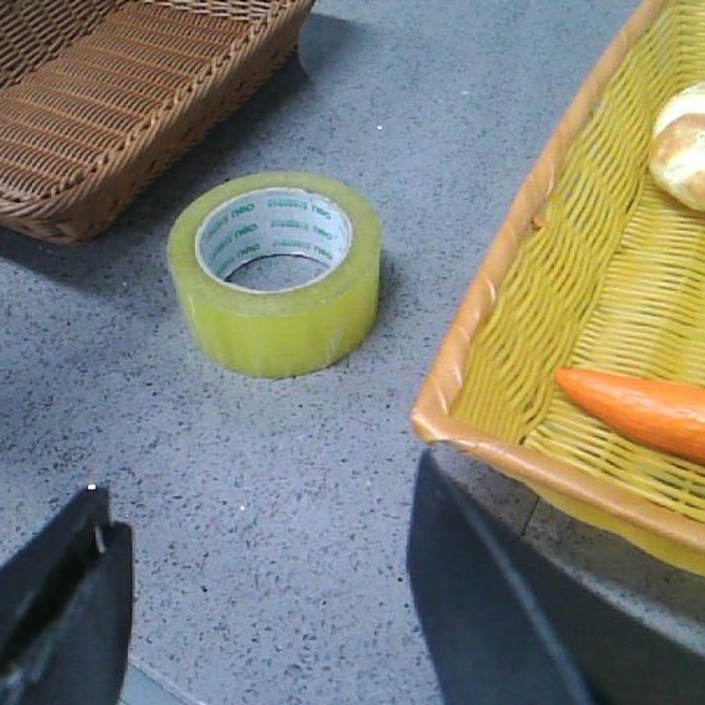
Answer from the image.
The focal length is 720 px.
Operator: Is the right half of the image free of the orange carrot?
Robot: no
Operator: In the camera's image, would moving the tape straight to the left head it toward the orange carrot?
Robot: no
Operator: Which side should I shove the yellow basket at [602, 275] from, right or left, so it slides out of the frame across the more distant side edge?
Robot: right
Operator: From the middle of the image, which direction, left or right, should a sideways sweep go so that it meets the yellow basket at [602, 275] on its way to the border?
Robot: right
